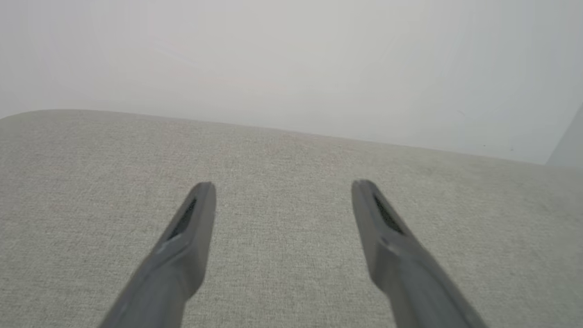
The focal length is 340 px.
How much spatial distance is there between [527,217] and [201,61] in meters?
0.535

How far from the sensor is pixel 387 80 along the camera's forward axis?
660 millimetres

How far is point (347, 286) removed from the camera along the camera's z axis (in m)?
0.265

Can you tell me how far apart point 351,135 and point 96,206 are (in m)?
0.516

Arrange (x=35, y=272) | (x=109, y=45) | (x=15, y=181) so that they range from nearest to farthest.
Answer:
1. (x=35, y=272)
2. (x=15, y=181)
3. (x=109, y=45)

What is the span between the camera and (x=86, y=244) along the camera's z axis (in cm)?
26.4

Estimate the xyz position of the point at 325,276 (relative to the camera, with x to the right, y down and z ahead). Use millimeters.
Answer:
(26, 85, 269)

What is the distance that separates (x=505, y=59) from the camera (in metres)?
0.661

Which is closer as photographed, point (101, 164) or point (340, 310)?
point (340, 310)

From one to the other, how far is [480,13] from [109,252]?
68.2 centimetres

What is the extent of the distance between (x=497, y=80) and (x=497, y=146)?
0.162 metres

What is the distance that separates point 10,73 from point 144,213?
517mm

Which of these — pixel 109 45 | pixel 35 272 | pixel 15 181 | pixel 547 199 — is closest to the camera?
pixel 35 272

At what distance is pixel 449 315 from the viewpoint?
65mm

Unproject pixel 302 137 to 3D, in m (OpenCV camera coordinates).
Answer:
(0.016, -0.038, 0.482)

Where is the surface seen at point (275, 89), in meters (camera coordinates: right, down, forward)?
(-0.030, -0.144, 0.647)

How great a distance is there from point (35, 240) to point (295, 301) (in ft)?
0.666

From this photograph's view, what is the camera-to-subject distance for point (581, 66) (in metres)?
0.688

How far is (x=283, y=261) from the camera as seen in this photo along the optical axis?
0.276 metres

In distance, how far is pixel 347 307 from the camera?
0.252m

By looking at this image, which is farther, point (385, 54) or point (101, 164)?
point (385, 54)

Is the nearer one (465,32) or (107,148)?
(107,148)

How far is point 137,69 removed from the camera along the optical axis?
60.3 cm
